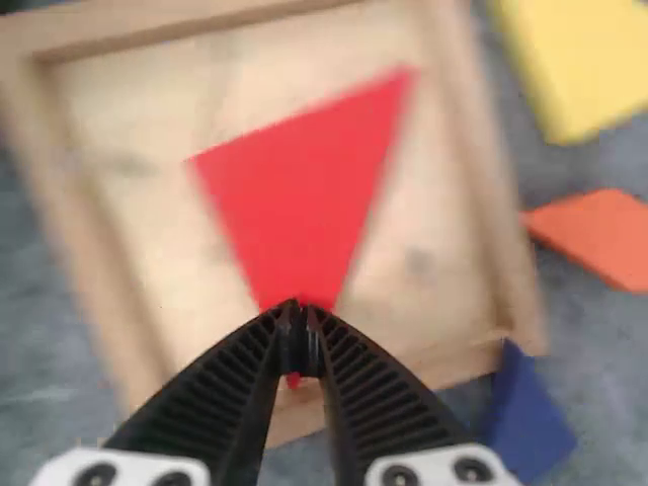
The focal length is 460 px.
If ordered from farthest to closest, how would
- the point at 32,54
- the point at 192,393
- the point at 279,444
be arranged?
the point at 279,444 → the point at 32,54 → the point at 192,393

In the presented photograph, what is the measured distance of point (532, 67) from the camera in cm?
14.9

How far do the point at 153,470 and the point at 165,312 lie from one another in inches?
2.65

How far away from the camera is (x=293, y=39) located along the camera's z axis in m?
0.135

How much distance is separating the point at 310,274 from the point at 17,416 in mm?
91

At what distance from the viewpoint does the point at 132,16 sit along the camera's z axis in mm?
120

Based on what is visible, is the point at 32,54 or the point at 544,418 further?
the point at 544,418

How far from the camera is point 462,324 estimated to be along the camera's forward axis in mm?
153

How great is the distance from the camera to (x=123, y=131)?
0.127m

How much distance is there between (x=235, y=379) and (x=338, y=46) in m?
0.099

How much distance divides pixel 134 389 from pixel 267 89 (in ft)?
0.308

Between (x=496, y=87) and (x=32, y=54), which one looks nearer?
(x=32, y=54)

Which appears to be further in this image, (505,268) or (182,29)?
(505,268)

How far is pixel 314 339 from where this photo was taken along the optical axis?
0.120 meters

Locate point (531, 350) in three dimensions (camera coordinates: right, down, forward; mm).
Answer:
(73, 38, 159)

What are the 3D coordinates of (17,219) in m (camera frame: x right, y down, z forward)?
(-0.081, -0.006, 0.124)

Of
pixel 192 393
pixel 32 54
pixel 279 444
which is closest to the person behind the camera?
pixel 192 393

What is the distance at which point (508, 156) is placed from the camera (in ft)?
0.499

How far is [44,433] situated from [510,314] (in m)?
0.148

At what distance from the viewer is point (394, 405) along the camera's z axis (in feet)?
0.301

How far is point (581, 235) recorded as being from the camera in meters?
0.153

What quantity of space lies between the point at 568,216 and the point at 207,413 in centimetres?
12.7

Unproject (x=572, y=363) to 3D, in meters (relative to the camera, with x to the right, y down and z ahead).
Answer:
(0.089, 0.044, 0.163)
